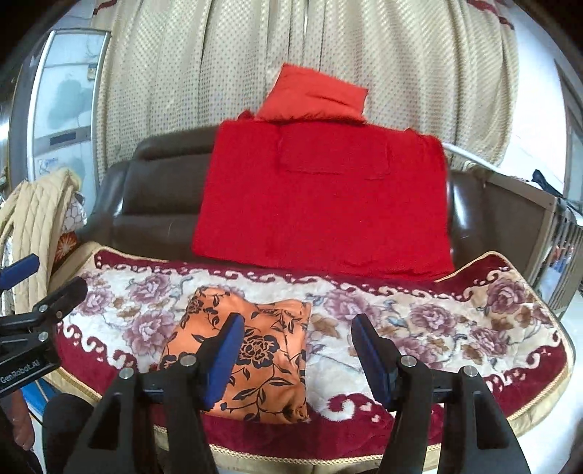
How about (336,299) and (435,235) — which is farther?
(435,235)

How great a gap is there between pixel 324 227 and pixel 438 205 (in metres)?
0.412

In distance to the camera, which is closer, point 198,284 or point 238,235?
point 198,284

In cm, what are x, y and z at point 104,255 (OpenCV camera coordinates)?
(-69.8, -0.5, 59.6)

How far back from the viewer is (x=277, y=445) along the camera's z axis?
219mm

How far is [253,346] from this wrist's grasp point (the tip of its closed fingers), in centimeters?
21.1

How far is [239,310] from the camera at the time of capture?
387 millimetres

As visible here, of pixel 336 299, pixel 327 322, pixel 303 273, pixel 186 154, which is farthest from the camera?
pixel 186 154

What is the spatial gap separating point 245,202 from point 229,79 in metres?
0.628

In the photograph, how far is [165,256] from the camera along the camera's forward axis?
0.646 metres

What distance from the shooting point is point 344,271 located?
2.055 ft

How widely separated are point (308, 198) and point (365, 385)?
0.527m

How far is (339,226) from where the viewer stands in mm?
643

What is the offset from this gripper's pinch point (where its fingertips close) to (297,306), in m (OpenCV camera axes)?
(0.002, 0.055, 0.273)

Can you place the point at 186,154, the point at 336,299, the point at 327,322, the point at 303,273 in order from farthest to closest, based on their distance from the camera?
1. the point at 186,154
2. the point at 303,273
3. the point at 336,299
4. the point at 327,322

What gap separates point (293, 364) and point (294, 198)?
1.627 ft

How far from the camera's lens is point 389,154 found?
2.124 feet

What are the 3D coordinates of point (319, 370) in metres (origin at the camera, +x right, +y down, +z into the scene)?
(0.037, 0.176, 0.311)

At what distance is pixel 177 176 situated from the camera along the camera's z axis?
0.687 metres

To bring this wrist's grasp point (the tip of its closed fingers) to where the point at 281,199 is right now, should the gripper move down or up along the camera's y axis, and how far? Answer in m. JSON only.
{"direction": "up", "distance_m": 0.207}

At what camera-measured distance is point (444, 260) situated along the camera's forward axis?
606mm

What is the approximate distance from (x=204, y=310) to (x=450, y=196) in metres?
0.840

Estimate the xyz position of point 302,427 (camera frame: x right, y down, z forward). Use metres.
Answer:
(0.010, 0.233, 0.240)

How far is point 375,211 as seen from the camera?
64.1 cm

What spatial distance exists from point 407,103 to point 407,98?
0.081 ft

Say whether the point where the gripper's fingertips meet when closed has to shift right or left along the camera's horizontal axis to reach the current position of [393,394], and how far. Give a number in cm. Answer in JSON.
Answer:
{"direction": "right", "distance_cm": 3.6}

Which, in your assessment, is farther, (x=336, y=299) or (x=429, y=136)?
(x=429, y=136)
